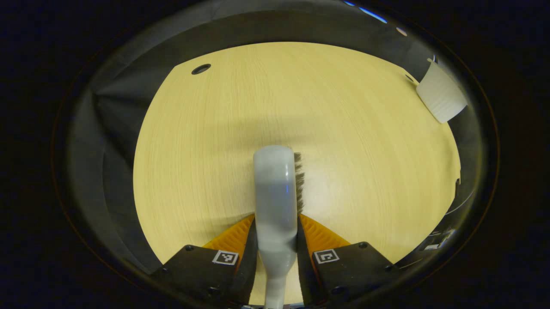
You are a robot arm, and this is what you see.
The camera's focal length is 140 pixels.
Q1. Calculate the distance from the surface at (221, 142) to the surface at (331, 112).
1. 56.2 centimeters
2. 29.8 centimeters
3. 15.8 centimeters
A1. 3

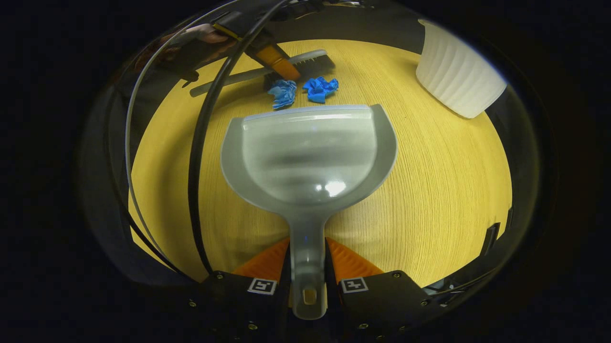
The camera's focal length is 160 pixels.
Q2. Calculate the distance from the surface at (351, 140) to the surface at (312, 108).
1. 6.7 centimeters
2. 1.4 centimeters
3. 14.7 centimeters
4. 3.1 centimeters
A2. 1

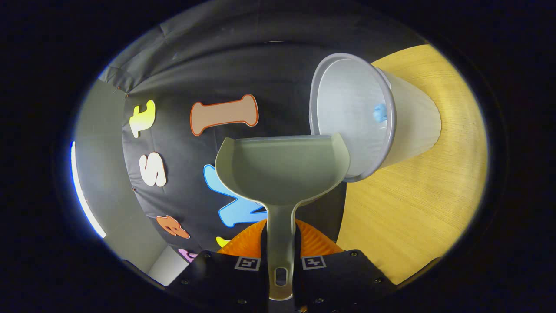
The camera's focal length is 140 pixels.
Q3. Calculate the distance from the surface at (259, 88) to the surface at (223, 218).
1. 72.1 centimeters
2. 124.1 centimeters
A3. 1

